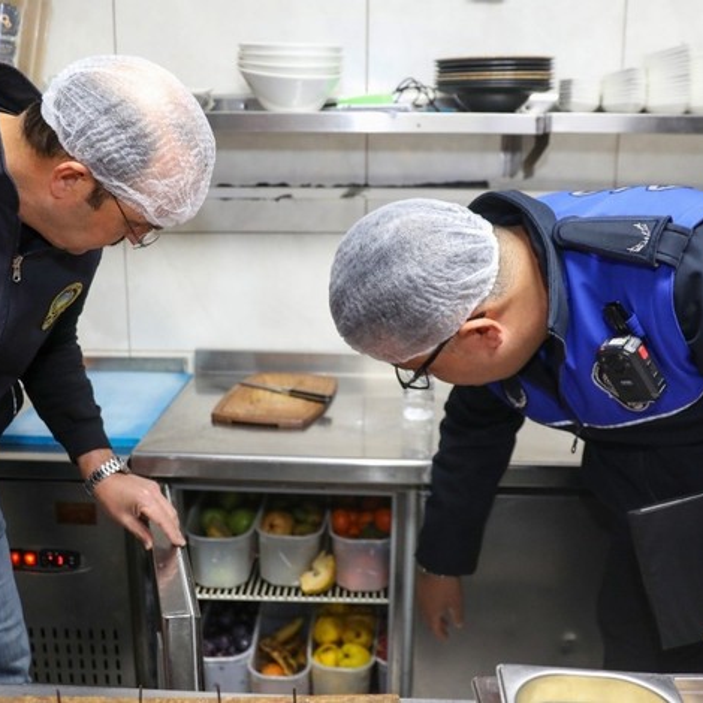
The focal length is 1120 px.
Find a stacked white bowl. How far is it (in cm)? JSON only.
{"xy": [290, 74], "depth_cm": 197.9}
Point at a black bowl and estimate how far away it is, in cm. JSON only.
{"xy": [491, 99], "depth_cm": 199.4}
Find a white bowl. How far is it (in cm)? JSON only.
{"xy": [290, 68], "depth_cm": 197.9}
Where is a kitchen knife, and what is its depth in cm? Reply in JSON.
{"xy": [290, 392], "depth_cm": 225.0}
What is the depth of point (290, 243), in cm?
238.6
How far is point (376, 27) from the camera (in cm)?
226.7
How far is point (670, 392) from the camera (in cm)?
149.6
